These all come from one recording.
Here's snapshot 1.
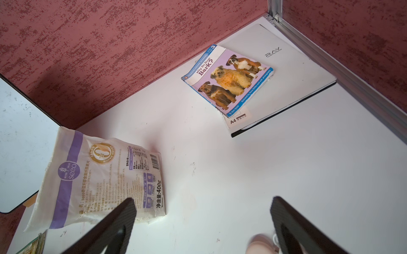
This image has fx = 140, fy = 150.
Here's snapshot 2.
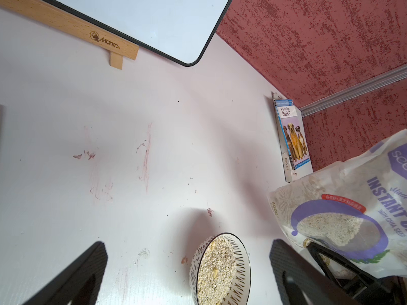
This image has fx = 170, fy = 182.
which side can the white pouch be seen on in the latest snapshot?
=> right
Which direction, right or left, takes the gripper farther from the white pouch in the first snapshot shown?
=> right
